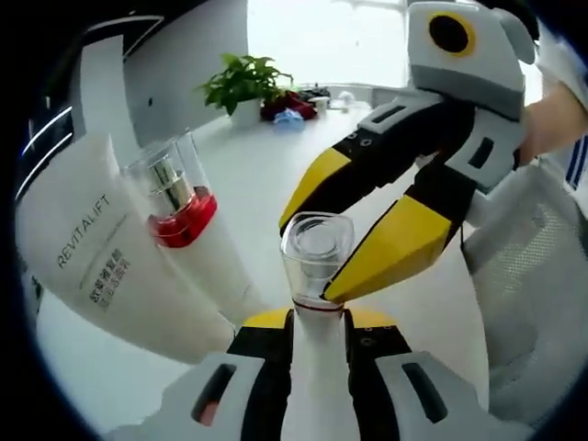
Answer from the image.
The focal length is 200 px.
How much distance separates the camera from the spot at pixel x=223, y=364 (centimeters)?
5.3cm
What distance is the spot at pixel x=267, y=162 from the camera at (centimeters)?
42.6cm
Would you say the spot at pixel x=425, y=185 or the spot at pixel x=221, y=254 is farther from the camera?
the spot at pixel x=221, y=254
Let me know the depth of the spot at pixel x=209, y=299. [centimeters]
10.2cm
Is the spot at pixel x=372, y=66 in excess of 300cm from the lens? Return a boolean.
false
